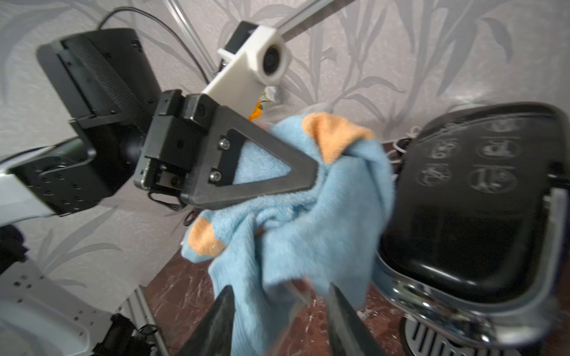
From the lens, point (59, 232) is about 23.1 inches away.
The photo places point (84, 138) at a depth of 6.8 inches.
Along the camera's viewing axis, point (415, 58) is 18.4 inches out.
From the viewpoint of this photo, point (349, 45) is 20.7 inches away.
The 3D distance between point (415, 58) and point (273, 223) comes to 21.9 inches.
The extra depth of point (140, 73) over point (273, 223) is 1.9 inches.
